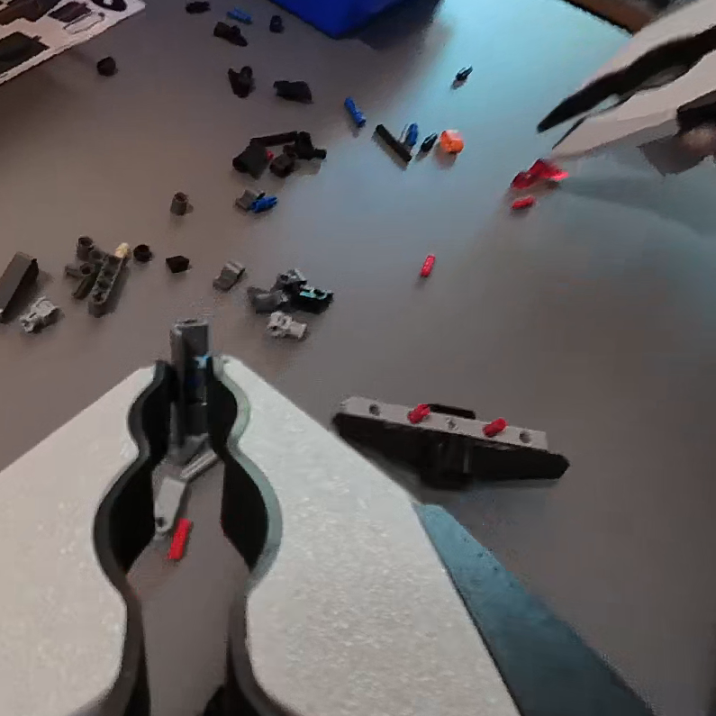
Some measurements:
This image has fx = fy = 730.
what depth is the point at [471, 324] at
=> About 381 mm.
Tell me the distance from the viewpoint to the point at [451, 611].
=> About 81 mm.
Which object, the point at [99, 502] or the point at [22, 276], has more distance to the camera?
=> The point at [22, 276].
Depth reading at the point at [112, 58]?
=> About 421 mm.
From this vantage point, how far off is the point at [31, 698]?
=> About 61 mm.
